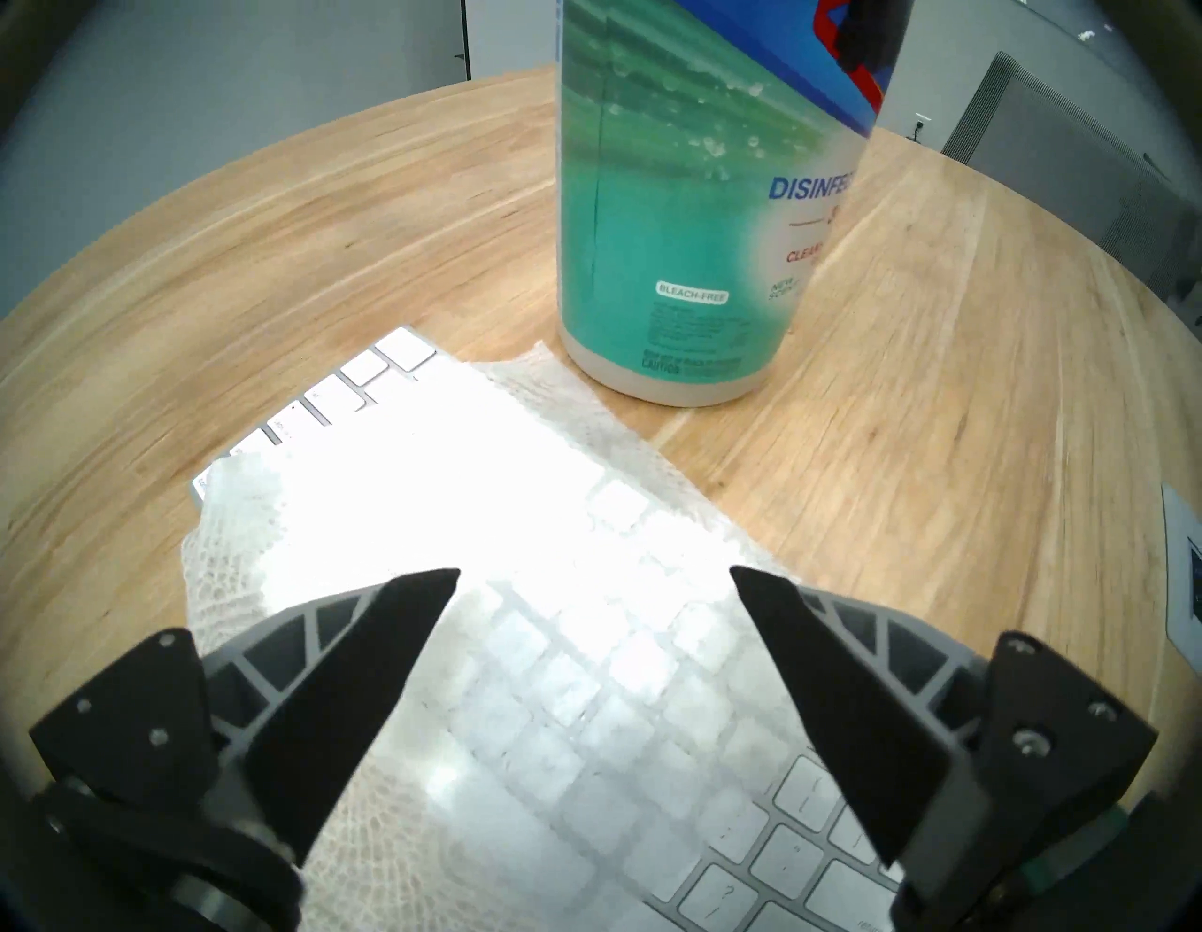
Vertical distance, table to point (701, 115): 11.2 cm.
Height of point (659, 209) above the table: 8.4 cm.
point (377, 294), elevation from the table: 0.0 cm.
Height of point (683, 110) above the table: 11.2 cm.
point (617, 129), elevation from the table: 10.4 cm.
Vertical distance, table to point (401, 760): 0.0 cm.
